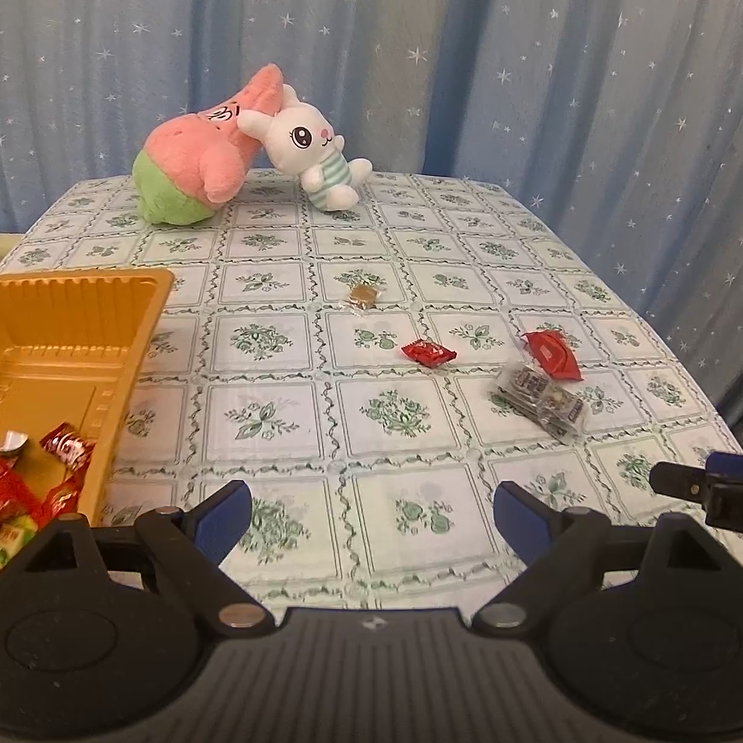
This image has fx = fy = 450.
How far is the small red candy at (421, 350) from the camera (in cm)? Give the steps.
Physical size ≈ 3.9 cm
Edge pixels: (406, 344), (448, 361)
Size in the image = √((448 - 406)² + (361 - 344)²) = 45 px
Depth = focal length · physical size / size in the image = 450 · 3.9 / 45 = 39.0 cm
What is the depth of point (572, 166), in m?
0.808
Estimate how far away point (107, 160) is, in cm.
78.9
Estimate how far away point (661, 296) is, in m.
1.033
